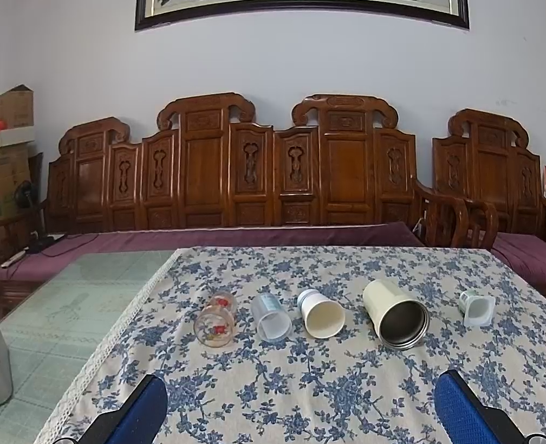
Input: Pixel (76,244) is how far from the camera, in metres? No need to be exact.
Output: The depth is 1.5 meters.
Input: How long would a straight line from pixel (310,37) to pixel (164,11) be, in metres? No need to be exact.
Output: They're about 0.8 meters apart.
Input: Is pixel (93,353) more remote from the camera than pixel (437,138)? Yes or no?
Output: no
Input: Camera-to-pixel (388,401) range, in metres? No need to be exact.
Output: Estimated at 0.4 meters.
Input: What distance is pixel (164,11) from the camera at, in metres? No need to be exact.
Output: Approximately 1.5 meters.
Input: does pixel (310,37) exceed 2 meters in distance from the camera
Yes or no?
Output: no
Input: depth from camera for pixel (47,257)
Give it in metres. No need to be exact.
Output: Close to 1.3 meters.
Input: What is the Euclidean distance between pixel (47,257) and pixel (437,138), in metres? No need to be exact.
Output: About 2.0 meters, straight-line.
